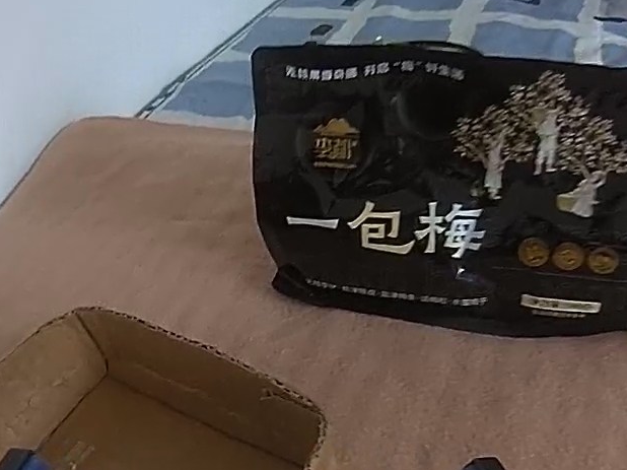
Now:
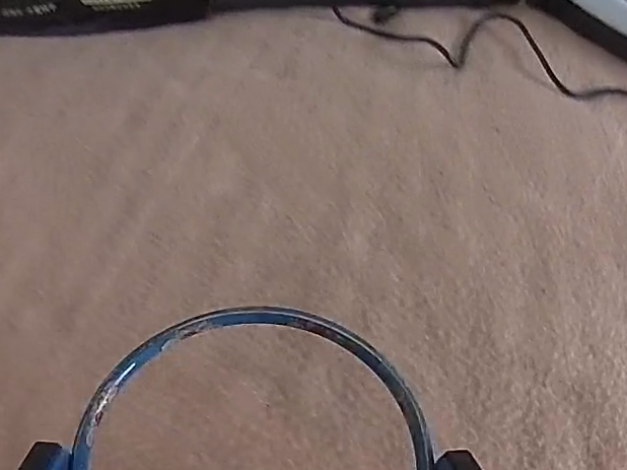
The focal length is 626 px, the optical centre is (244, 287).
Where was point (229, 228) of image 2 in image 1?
out of view
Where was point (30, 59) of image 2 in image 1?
[474, 377]
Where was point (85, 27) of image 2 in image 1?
[516, 328]
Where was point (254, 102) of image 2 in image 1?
out of view
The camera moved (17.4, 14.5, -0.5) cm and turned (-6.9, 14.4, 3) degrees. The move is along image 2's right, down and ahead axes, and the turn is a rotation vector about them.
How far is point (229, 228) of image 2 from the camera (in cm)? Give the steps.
Match in image 1: out of view, so can't triangulate
Depth ≈ 25.3 cm
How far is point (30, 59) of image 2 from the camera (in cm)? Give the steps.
Match in image 1: (474, 377)
Lens distortion: too large to triangulate
Depth ≈ 35.2 cm
